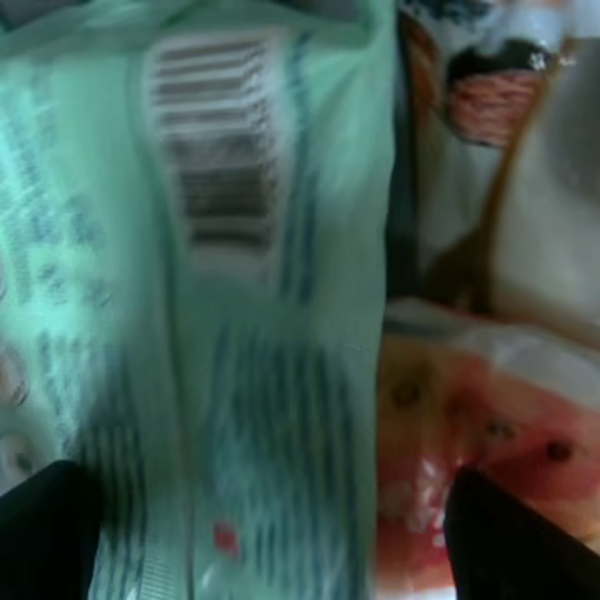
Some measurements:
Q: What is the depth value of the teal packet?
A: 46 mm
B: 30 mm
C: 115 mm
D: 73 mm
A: D
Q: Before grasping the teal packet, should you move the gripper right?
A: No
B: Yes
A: A
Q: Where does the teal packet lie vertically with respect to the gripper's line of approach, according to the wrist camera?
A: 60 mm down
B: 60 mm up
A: B
